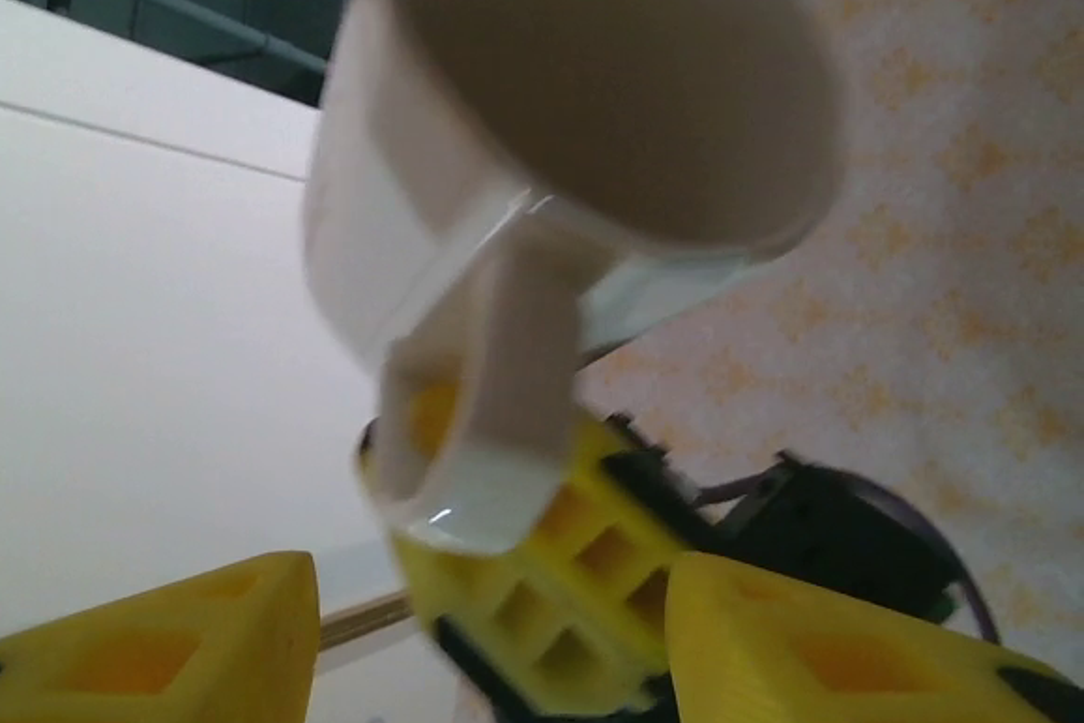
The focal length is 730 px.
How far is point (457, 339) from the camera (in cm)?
13.6
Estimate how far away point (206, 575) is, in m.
0.08
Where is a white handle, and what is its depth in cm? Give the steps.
Pixel: (478, 495)
Edge pixels: (461, 549), (492, 253)
Apparent size = √((492 - 461)² + (549 - 253)²) = 298 px
True size ≈ 5.0 cm
Distance from the camera = focal length · true size / apparent size = 730 · 5.0 / 298 = 12.2 cm
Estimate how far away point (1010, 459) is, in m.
0.58
